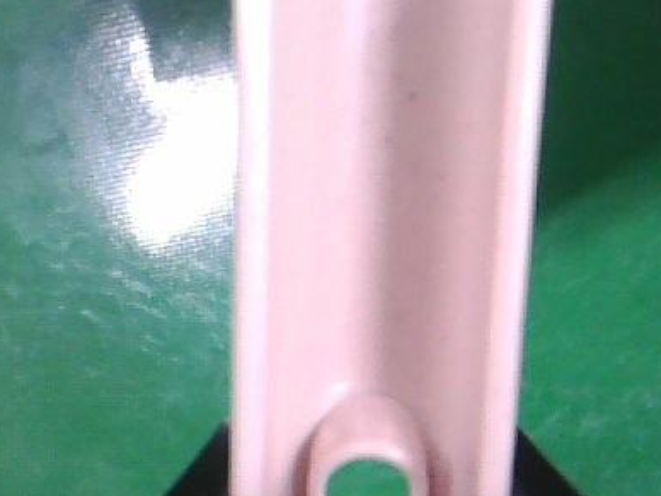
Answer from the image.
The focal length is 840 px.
Q: Please tell me the depth of pixel column 16, row 227 as seen from the camera.
a: 10.8 centimeters
b: 18.3 centimeters
c: 6.4 centimeters
A: b
Q: Please tell me the depth of the handle @ column 385, row 145 as seen from the camera.
a: 11.2 centimeters
b: 2.4 centimeters
c: 4.0 centimeters
d: 6.7 centimeters
A: a
Q: Please tell me the depth of pixel column 103, row 336 as seen from the camera.
a: 13.6 centimeters
b: 19.4 centimeters
A: b
